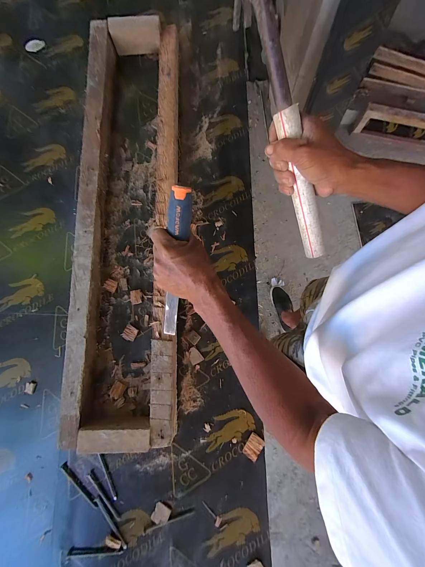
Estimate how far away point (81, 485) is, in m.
0.436
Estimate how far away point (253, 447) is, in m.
0.451
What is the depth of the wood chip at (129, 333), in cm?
48.0
